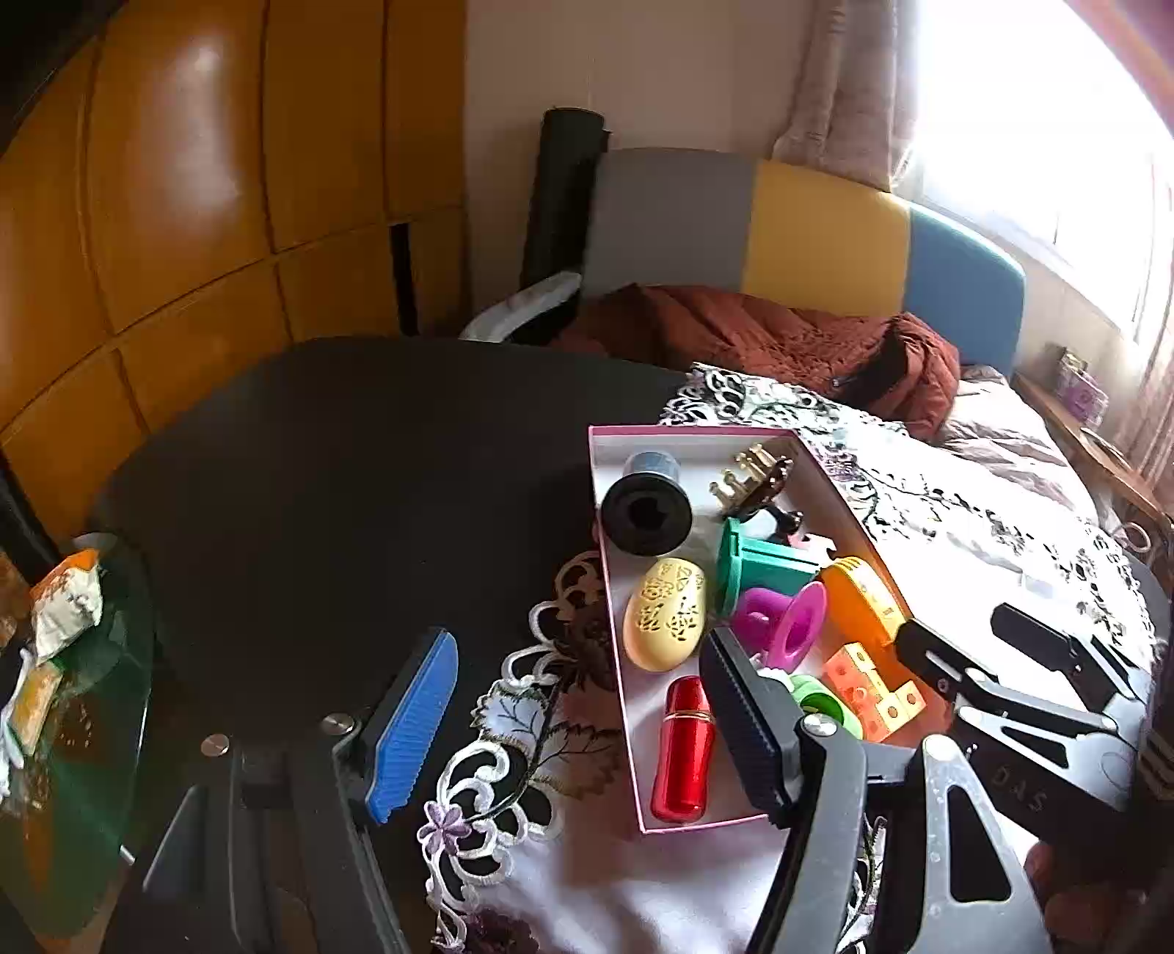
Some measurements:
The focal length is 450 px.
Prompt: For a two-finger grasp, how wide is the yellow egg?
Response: 4.2 cm

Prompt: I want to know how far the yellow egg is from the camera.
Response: 22.8 cm

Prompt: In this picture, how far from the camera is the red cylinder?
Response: 18.2 cm

